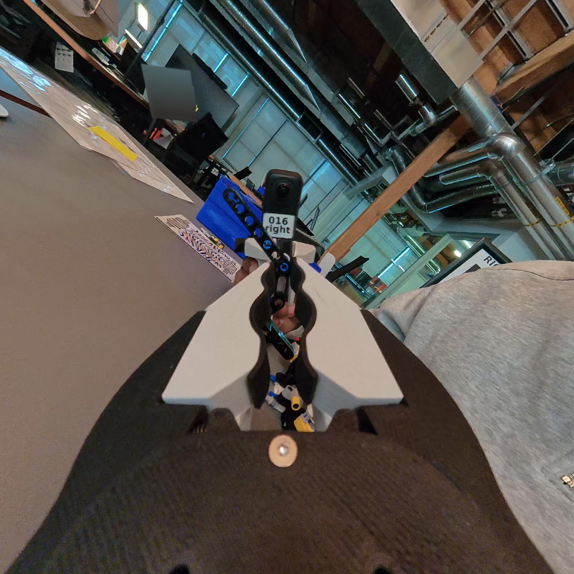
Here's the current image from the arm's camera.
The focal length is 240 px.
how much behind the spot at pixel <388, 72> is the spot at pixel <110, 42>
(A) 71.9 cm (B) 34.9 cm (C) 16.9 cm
A
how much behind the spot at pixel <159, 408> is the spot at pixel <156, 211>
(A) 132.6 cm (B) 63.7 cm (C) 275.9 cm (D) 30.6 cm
D
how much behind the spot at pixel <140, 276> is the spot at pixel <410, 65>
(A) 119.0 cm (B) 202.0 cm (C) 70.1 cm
B
